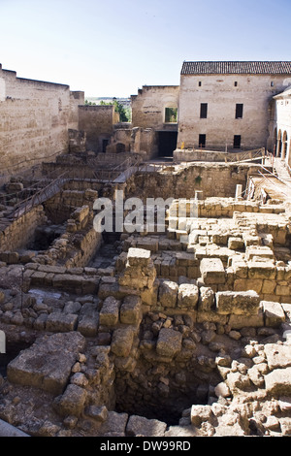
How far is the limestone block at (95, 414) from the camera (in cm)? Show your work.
Edges: (85, 413), (107, 413)
Physical size: about 26.7 cm
Apparent size = 107 - 85 = 22 px
Focal length: about 400 px
Depth = focal length * physical size / apparent size = 400 * 26.7 / 22 = 485.5 cm
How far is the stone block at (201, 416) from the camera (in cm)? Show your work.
Edges: (190, 415), (212, 415)
Physical size: about 28.0 cm
Apparent size = 212 - 190 = 22 px
Depth = focal length * physical size / apparent size = 400 * 28.0 / 22 = 509.1 cm
